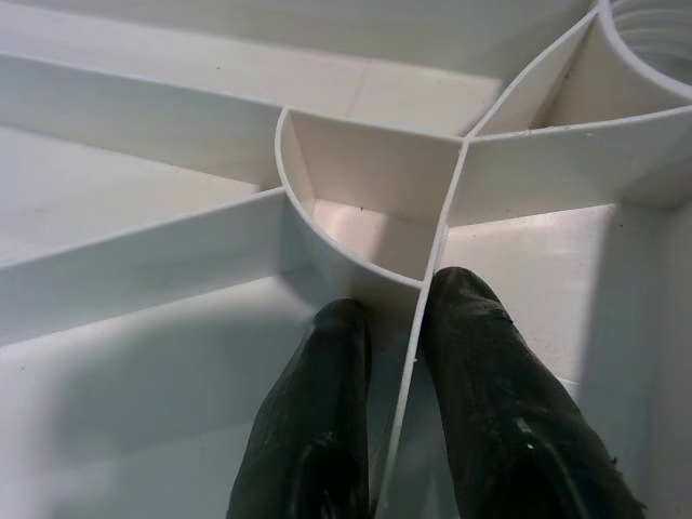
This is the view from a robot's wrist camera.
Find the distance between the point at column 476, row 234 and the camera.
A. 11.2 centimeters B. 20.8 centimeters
A.
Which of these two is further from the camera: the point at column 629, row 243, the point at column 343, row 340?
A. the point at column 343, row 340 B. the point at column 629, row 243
B.
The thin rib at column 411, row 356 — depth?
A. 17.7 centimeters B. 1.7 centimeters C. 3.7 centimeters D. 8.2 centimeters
D.
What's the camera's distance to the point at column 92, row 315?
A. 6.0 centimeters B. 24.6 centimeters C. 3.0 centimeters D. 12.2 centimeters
D.
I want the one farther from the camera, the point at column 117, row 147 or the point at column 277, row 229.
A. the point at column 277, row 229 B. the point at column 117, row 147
B.
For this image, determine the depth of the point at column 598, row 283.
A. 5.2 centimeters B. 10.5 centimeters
B.
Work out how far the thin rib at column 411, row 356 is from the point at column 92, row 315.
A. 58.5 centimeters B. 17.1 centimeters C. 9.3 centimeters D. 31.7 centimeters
C.
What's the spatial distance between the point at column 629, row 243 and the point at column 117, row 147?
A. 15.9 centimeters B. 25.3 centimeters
A.
